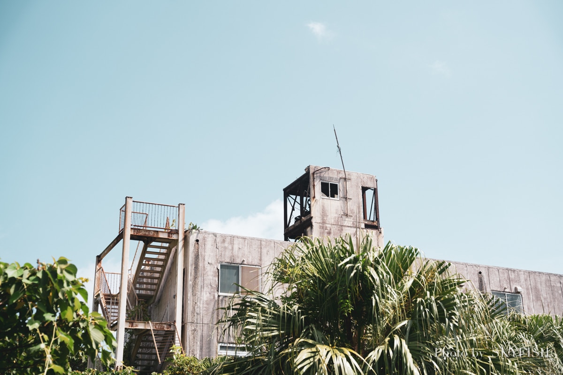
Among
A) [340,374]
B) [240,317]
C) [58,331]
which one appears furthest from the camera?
[240,317]

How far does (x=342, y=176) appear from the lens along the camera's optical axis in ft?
95.8

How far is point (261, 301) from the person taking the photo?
1164 cm

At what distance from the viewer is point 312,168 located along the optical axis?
94.1ft

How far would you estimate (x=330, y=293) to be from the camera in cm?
1090

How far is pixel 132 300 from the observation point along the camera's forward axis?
2388 cm

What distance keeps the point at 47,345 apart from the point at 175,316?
14.5 m

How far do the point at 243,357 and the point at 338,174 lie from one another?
722 inches

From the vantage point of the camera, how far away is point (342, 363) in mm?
9719

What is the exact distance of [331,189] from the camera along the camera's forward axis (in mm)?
28781

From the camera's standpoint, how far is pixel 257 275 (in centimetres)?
2205

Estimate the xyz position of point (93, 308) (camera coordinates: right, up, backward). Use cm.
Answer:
(-669, -432, -2320)

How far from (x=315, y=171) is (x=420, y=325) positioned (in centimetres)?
1847

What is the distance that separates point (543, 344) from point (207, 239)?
36.5ft

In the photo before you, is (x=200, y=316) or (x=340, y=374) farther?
(x=200, y=316)

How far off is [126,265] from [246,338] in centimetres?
1084

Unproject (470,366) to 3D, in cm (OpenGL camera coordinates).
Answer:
(303, -288, -1045)

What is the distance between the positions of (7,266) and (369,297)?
6236 mm

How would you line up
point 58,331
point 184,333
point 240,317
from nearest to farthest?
1. point 58,331
2. point 240,317
3. point 184,333

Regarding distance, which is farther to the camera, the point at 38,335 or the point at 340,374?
the point at 340,374

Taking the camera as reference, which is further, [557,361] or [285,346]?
[557,361]

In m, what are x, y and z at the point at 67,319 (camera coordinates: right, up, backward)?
(-2.12, -1.31, -6.45)

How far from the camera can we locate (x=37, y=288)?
6.27 metres
